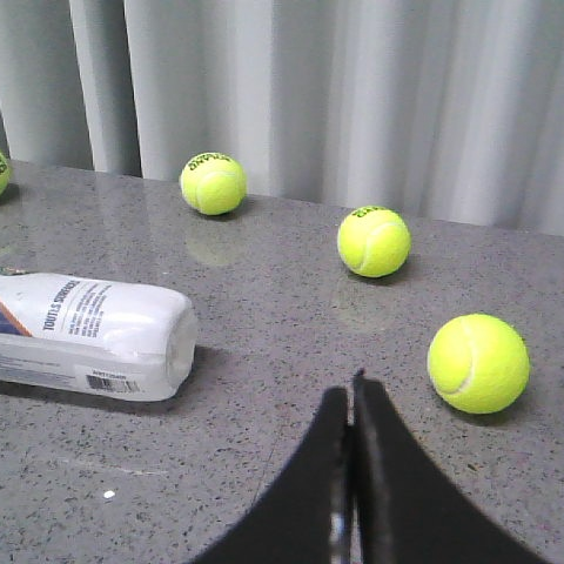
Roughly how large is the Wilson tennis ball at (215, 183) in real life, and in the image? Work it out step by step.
Physical span ~ 6.8 cm
Endpoints: (180, 183), (246, 183)
Span in pixels = 246 - 180 = 66 px
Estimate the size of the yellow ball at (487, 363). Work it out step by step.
Physical span ~ 6.6 cm
Endpoints: (428, 363), (529, 363)
Span in pixels = 529 - 428 = 101 px
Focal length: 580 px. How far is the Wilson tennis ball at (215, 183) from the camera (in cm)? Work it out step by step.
Distance = focal length * physical span / span in pixels = 580 * 6.8 / 66 = 59.8 cm
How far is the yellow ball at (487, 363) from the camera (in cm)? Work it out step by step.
Distance = focal length * physical span / span in pixels = 580 * 6.6 / 101 = 37.9 cm
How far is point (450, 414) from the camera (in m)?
0.399
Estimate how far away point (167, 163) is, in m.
0.711
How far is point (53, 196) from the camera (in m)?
0.649
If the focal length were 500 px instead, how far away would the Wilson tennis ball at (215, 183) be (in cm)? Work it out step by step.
Distance = focal length * physical span / span in pixels = 500 * 6.8 / 66 = 51.5 cm
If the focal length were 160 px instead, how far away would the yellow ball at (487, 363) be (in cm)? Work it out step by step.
Distance = focal length * physical span / span in pixels = 160 * 6.6 / 101 = 10.5 cm
